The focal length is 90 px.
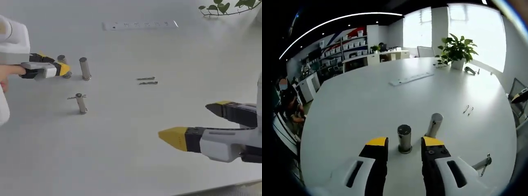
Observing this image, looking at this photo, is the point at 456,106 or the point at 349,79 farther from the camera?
the point at 349,79

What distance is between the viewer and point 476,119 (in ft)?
0.623

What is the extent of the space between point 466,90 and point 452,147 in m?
0.322

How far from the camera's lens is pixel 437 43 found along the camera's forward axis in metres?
2.175

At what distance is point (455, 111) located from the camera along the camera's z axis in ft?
0.742

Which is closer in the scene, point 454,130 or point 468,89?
point 454,130

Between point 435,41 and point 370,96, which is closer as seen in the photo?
point 370,96

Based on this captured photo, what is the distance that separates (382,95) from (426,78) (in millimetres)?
253

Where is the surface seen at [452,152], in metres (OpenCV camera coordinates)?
(0.099, 0.106, 0.129)

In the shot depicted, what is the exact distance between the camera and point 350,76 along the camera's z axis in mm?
535

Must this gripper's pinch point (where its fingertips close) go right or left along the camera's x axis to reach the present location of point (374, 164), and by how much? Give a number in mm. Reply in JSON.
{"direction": "left", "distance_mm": 28}

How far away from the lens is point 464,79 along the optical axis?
0.475 m

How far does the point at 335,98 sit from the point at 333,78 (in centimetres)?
46.3

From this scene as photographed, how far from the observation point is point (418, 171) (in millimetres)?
107

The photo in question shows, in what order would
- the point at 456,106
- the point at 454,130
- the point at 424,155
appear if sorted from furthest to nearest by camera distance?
the point at 456,106
the point at 454,130
the point at 424,155

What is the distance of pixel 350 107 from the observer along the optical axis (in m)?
0.249

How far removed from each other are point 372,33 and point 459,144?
18.282ft

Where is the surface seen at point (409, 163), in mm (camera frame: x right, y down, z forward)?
(12, 113, 122)

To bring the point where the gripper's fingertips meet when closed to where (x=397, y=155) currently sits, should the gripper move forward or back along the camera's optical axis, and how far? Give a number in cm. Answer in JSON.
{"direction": "forward", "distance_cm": 2.1}

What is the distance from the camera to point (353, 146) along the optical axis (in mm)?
143

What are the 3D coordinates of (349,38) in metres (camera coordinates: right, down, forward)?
(-2.807, -3.227, 3.026)

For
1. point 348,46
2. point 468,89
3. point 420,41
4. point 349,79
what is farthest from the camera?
point 348,46

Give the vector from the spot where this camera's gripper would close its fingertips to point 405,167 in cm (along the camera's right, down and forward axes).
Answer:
(0.0, 5.9, 0.1)

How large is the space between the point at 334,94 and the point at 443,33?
2.943 m

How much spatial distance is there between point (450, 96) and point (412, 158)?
0.256m

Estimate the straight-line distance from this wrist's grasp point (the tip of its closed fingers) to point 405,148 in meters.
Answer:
0.033

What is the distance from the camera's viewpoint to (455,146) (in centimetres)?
14.0
